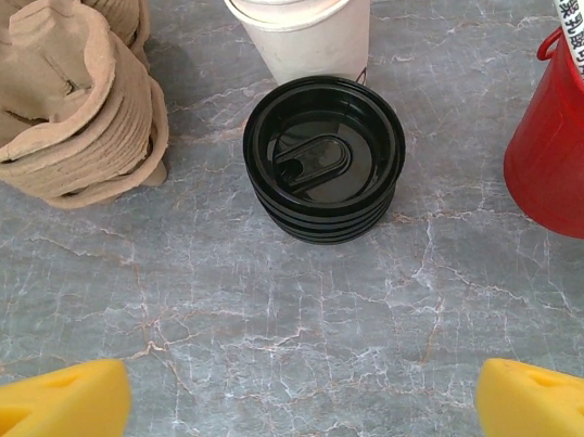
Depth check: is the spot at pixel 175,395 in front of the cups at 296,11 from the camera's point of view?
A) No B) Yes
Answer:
A)
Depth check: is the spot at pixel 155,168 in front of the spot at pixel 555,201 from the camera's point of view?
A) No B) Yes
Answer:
A)
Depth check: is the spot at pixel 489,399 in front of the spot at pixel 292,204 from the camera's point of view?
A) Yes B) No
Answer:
A)
